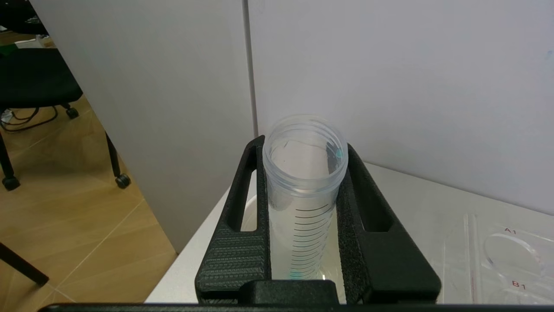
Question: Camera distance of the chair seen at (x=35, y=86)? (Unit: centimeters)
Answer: Around 115.6 cm.

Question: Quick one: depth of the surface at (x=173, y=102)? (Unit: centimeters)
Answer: Around 48.1 cm.

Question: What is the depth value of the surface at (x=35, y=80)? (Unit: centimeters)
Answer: Around 118.8 cm.

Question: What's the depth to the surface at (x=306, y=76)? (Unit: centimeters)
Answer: Around 30.4 cm.

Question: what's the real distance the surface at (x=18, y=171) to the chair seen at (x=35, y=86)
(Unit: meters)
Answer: Around 0.724 m.

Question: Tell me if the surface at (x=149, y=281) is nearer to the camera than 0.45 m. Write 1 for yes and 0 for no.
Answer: 0

